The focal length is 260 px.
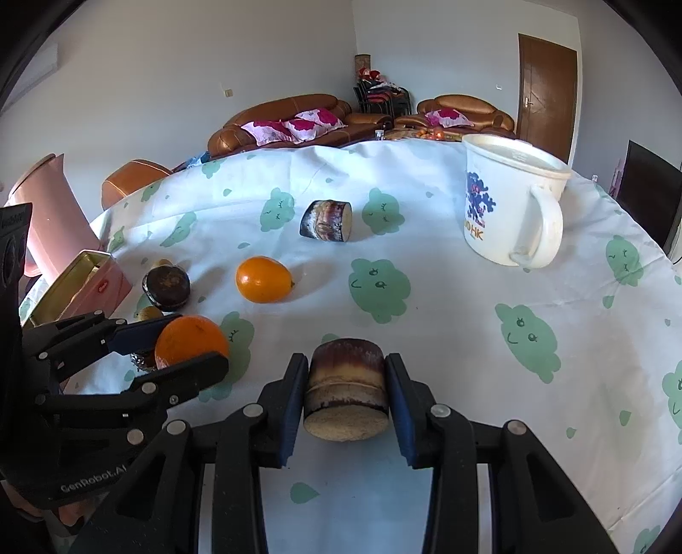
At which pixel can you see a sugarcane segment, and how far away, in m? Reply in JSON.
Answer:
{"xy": [346, 394], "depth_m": 0.092}

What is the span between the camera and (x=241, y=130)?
1992 millimetres

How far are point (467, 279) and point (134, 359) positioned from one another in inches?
9.98

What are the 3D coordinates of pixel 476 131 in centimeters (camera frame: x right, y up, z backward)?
(152.6, 187.6, -231.2)

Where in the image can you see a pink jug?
(51, 213)

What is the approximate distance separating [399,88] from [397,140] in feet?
13.014

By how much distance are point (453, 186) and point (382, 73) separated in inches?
170.29

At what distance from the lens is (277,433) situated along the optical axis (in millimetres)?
70

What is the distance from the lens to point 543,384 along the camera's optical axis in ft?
0.386

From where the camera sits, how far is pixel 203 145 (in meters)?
2.047

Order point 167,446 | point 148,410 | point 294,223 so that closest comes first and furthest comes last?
point 167,446 → point 148,410 → point 294,223

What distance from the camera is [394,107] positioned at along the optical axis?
299.4cm

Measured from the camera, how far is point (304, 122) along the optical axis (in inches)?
88.78

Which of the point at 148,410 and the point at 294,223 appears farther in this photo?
the point at 294,223

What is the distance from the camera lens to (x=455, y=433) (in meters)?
0.064

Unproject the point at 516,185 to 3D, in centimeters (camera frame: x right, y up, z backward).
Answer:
(12.0, 7.6, -14.2)

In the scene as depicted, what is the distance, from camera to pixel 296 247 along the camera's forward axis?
0.237 m

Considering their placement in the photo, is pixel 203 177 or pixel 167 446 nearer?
pixel 167 446

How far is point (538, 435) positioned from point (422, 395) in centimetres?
8.9
